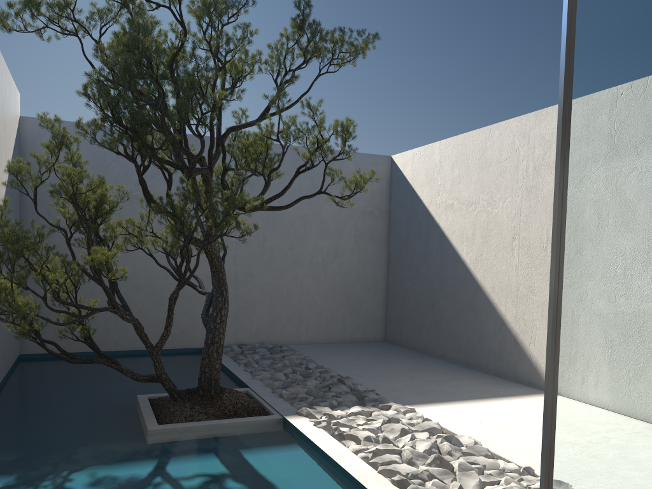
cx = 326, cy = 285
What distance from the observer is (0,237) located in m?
3.01

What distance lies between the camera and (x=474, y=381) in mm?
5802

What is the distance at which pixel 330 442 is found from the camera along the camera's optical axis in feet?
12.4

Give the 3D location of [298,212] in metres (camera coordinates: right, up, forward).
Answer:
(-0.38, 1.01, 7.82)

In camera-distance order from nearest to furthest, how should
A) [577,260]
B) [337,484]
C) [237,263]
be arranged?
[577,260] → [337,484] → [237,263]

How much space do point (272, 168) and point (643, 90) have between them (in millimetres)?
2202

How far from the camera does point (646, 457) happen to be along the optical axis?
2.25m

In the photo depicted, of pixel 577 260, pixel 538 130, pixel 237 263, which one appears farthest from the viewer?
pixel 237 263

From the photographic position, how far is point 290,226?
7783 mm

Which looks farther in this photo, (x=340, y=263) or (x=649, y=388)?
(x=340, y=263)

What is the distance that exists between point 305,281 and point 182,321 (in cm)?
176

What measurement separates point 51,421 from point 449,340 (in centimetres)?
452

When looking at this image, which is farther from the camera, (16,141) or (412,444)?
(16,141)

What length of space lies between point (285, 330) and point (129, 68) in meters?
5.25

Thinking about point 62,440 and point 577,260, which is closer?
point 577,260

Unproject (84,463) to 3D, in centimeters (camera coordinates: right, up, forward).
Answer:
(-146, -108, 341)

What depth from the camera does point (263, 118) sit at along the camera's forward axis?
4.09 m

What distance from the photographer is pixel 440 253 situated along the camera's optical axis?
7.13 meters

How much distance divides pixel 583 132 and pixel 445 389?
374cm

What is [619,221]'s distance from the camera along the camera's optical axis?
212 centimetres

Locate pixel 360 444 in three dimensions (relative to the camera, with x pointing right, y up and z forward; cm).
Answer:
(23, -108, 381)

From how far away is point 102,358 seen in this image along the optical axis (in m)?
4.41

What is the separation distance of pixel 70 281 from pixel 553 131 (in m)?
4.51
